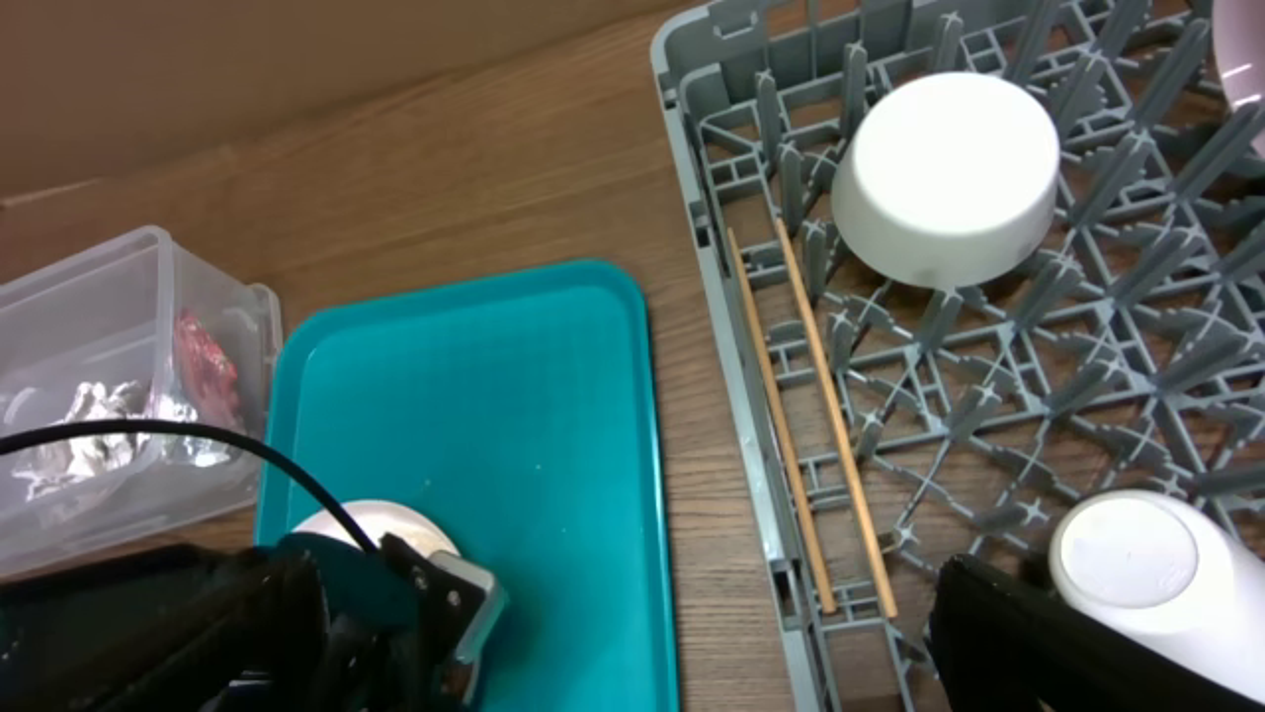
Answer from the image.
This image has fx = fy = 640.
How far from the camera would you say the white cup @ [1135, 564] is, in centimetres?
Roughly 23.6 cm.

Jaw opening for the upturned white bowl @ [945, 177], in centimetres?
Roughly 10.5 cm.

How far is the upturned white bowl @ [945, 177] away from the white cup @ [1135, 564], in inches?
It's about 7.6 in.

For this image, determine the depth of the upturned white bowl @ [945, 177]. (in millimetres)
It's roughly 326 mm from the lens.

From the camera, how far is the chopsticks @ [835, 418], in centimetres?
Roughly 36.5 cm.

